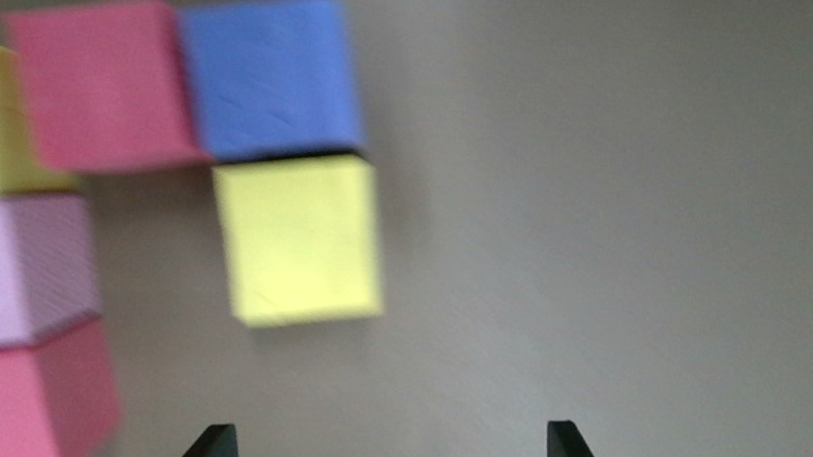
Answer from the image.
If the purple block at x=42, y=269 and the yellow block at x=296, y=217 swapped places, on which side of the yellow block at x=296, y=217 would the purple block at x=42, y=269 then be in the image, right or left?
Options: right | left
Answer: right
To push the yellow block at x=296, y=217 away from the pink block at x=101, y=72, which side of the yellow block at x=296, y=217 does my hand go on, left or right, from the camera's view?
Options: right | left
Answer: left
Which side of the frame should the arm head for if it wants to avoid the pink block at x=101, y=72: left or right?
Options: left | right
Answer: right
Sweeping your gaze up the frame from its lower edge, which would you notice first, the pink block at x=101, y=72 or the yellow block at x=296, y=217?
Options: the pink block | the yellow block
Answer: the yellow block
Is a rightward sweep from the image centre the one that risks meeting the purple block at x=42, y=269?
Options: no | yes
Answer: no
Suppose the image is mirrored top-to-bottom; is the purple block at x=42, y=269 then positioned lower in it than the pink block at x=101, y=72?
Options: no | yes
Answer: no
